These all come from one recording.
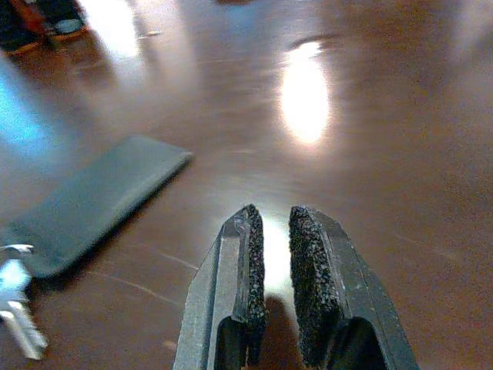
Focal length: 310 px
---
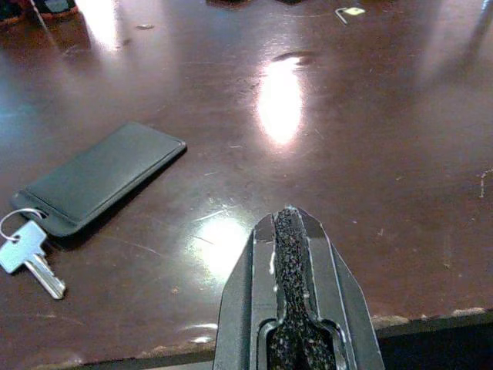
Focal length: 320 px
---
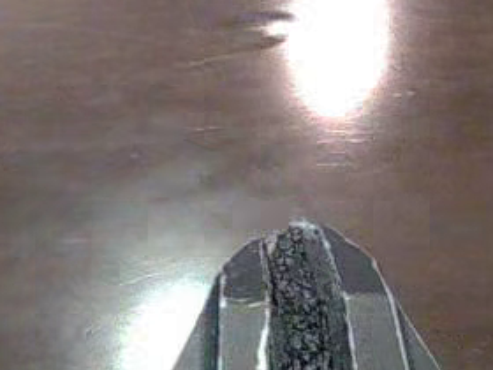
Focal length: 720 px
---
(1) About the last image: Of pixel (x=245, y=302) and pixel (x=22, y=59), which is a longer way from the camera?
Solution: Pixel (x=22, y=59)
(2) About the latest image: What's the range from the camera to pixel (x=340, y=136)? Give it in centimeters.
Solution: 24.4 centimetres
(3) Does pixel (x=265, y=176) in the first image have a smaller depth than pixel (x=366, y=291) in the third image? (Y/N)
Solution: N
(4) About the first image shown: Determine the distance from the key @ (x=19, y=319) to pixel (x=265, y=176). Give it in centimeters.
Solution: 12.6 centimetres
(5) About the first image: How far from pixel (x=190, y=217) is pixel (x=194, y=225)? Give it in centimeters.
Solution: 0.6 centimetres
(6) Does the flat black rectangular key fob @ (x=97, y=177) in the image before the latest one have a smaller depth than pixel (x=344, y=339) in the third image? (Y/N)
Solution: N
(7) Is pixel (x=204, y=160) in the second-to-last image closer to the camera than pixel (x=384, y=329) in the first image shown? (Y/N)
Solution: N
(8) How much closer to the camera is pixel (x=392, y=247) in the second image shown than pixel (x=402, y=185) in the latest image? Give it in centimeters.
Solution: 7.4 centimetres
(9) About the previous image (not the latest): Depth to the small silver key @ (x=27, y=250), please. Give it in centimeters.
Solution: 16.0 centimetres
